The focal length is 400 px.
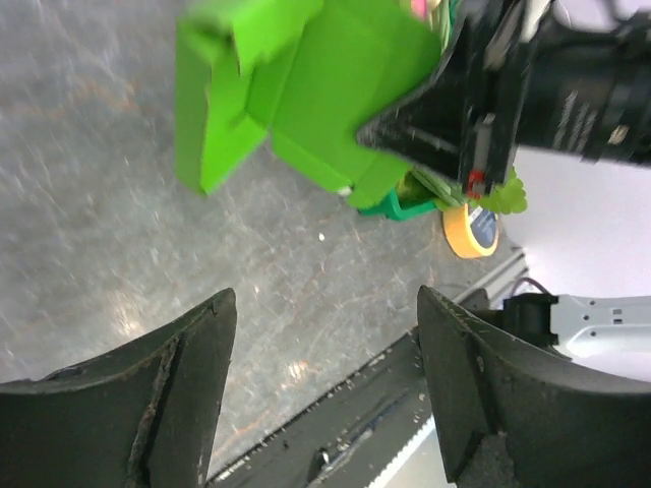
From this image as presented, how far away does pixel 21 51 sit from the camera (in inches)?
10.22

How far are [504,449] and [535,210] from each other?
77.2 centimetres

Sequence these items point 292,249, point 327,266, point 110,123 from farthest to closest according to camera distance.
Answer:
point 327,266, point 292,249, point 110,123

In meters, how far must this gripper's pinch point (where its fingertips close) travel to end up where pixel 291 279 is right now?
0.24

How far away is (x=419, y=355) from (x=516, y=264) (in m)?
0.36

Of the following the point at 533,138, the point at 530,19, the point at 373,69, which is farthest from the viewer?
the point at 373,69

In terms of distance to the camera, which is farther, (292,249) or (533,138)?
(292,249)

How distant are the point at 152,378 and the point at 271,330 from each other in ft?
0.96

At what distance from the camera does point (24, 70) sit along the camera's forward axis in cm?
25.9

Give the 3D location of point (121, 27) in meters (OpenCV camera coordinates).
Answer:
(-0.163, -0.168, 0.306)

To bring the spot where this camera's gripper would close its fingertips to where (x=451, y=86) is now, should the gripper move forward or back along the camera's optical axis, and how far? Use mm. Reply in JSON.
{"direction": "forward", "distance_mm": 51}

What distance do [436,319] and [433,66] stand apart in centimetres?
14.9

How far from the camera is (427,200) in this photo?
468 millimetres

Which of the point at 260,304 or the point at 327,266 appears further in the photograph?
the point at 327,266

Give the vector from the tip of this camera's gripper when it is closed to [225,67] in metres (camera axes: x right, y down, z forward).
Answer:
(-0.049, -0.105, 0.042)

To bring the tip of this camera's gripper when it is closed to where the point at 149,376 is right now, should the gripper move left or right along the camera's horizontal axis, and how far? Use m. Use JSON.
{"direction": "left", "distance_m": 0.033}

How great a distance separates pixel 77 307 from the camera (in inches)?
10.37

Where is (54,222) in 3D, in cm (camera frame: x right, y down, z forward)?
(-18.3, -1.5, 26.0)

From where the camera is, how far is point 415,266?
535 mm

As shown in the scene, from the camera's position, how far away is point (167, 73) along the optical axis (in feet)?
1.07

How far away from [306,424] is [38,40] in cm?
37.3

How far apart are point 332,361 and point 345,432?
0.07m

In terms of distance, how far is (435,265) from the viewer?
1.868ft

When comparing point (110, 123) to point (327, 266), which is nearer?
point (110, 123)

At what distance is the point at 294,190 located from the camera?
406mm

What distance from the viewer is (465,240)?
581 mm

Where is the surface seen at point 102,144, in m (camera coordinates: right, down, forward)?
(-0.166, -0.072, 0.286)
